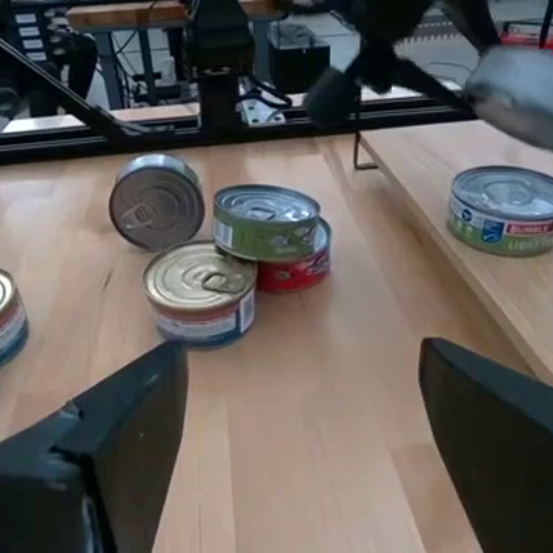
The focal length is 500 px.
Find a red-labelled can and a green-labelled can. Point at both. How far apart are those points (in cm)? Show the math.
Red-labelled can: at (289, 275), depth ≈ 40.5 cm
Green-labelled can: at (264, 214), depth ≈ 37.6 cm
Gap in the image plane ≈ 5.0 cm
Depth gap = 40.5 - 37.6 = 2.9 cm
Distance = sqrt(gap in the image plane^2 + depth gap^2) = sqrt(5.0^2 + 2.9^2) = 5.8 cm
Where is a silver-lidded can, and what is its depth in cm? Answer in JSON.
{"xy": [155, 197], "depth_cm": 45.0}
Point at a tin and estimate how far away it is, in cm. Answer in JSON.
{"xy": [510, 206], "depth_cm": 35.6}
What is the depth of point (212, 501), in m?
0.27
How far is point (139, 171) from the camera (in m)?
0.43
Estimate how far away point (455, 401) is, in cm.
9.0
